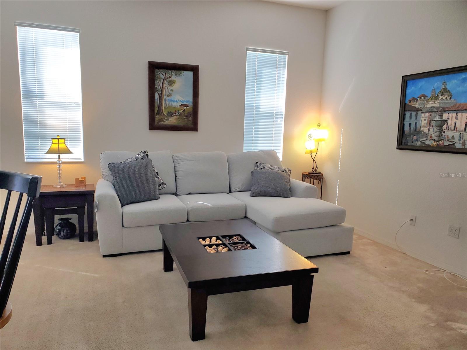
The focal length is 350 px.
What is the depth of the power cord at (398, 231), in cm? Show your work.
Endpoints: (409, 218), (400, 251)
Physical size ≈ 36.7 cm
Size in pixels = √((409 - 400)² + (251 - 218)²) = 34 px
Depth = focal length · physical size / size in pixels = 350 · 36.7 / 34 = 377.8 cm
